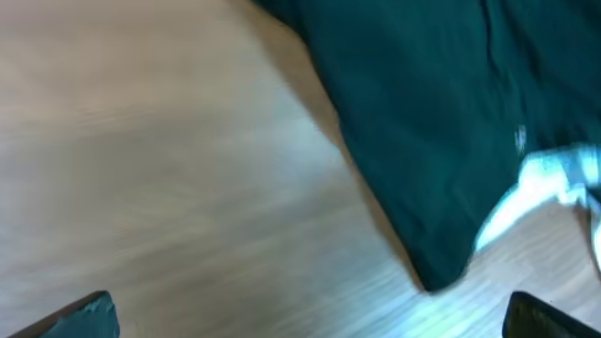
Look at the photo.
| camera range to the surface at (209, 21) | 230 mm |
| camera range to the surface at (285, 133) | 244 mm |
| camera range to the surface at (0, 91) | 176 mm |
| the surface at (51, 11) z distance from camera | 191 mm |
